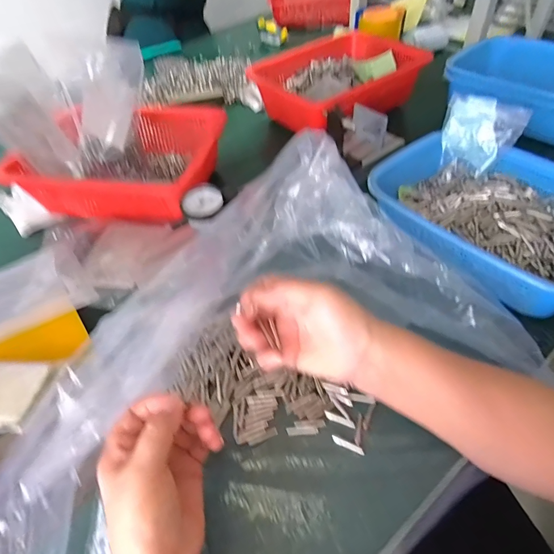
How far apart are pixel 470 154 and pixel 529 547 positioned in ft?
1.724

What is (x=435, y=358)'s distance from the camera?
288 millimetres

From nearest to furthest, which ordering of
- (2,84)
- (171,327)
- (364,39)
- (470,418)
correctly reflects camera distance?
(470,418) → (171,327) → (2,84) → (364,39)

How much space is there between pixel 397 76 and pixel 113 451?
2.499 ft

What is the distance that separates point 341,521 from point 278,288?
0.655ft

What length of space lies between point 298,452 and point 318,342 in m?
0.114

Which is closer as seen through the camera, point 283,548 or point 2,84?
point 283,548

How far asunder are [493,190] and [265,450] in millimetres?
430

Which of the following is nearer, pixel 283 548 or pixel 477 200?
pixel 283 548

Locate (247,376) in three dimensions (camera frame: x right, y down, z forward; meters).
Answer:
(-0.032, 0.106, 0.386)

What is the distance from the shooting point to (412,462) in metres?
0.320

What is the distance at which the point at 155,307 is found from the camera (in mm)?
406

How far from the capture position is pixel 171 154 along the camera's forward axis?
2.123 feet

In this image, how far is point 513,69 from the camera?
2.343 feet

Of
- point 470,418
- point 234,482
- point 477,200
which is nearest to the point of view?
point 470,418

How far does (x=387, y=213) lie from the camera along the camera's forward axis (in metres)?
0.444

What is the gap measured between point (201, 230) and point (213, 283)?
0.212 feet

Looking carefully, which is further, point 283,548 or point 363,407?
point 363,407

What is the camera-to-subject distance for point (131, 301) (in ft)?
1.297

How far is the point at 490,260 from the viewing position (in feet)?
1.209

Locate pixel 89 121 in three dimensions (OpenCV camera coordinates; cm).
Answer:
(-30.2, -25.0, 58.4)

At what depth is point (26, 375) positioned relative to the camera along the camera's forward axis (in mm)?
367

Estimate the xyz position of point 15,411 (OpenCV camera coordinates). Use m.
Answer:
(-0.243, 0.124, 0.337)
